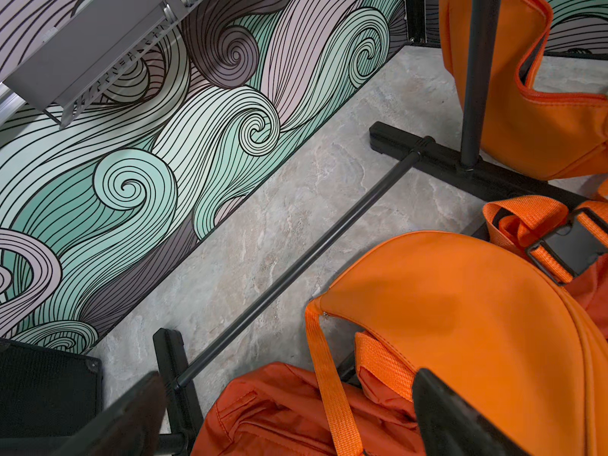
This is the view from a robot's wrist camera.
sideways offset of the strap at x=343, y=429 from fingertips: right: 55 millimetres
Euclidean distance to the bright orange bag at x=554, y=135 from fingertips: 326 millimetres
approach-axis distance from the jaw tips to the strap at x=343, y=429: 78 millimetres
